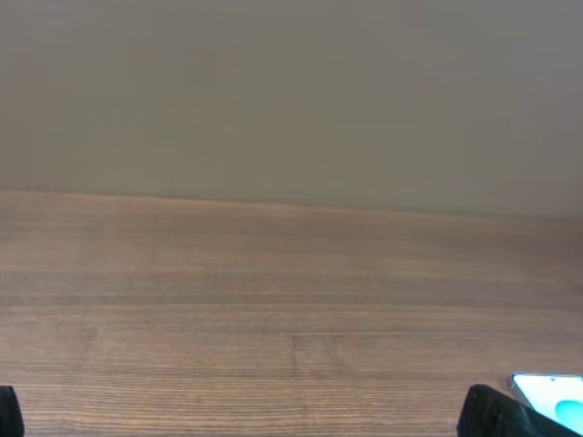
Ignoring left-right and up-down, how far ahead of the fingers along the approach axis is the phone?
Around 7.6 inches to go.
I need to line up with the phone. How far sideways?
About 9.9 inches to the right.
